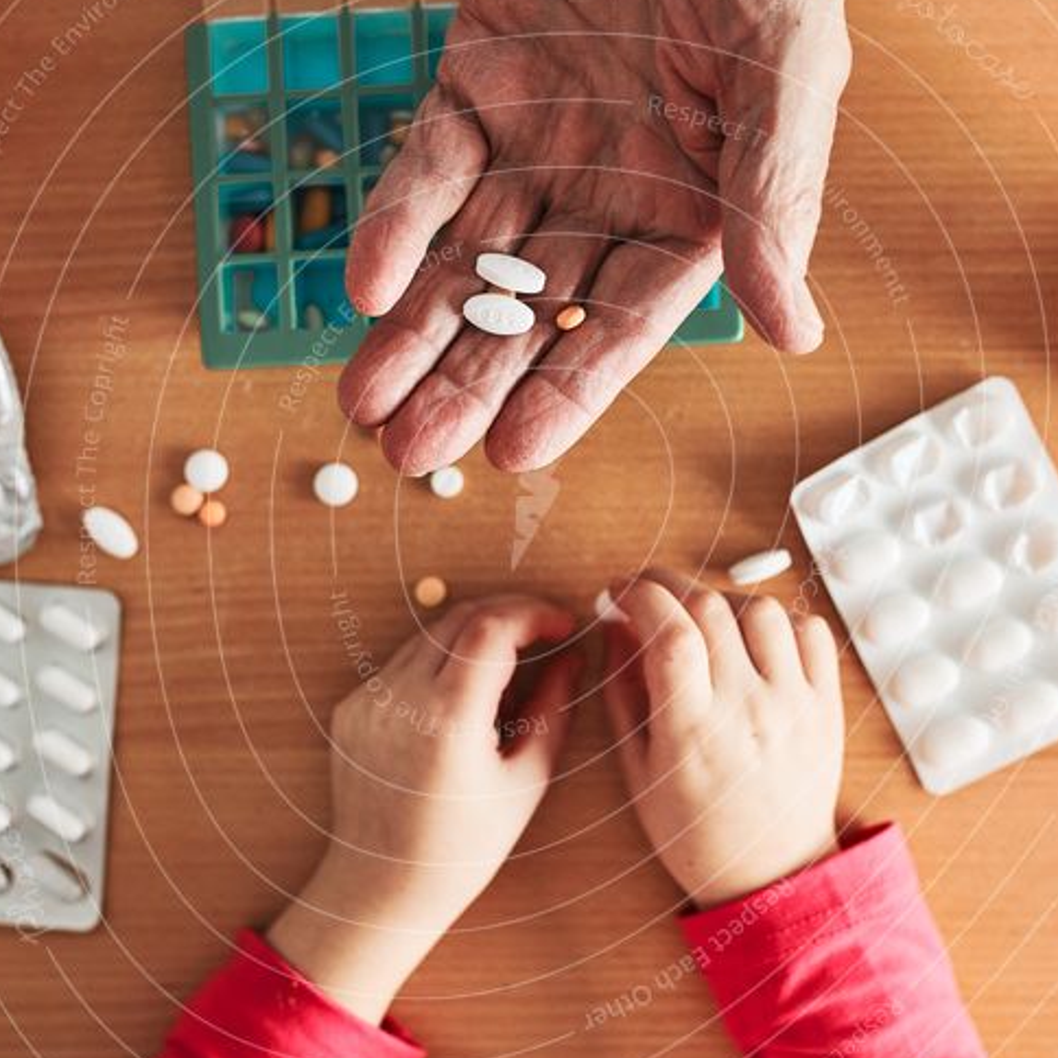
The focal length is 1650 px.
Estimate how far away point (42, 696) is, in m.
0.516
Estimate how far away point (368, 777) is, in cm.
51.4
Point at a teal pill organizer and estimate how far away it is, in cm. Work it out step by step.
Position in the image: (311, 173)
Edges: (254, 16), (359, 339)
Apparent size = √((359 - 254)² + (339 - 16)²) = 340 px
Real size ≈ 10.4 cm
Depth = focal length × real size / apparent size = 1650 × 10.4 / 340 = 50.5 cm
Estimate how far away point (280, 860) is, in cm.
52.0
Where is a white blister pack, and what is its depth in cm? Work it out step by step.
Position in the image: (971, 589)
Edges: (897, 427), (1041, 746)
Apparent size = √((1041 - 897)² + (746 - 427)²) = 350 px
Real size ≈ 10.8 cm
Depth = focal length × real size / apparent size = 1650 × 10.8 / 350 = 50.9 cm
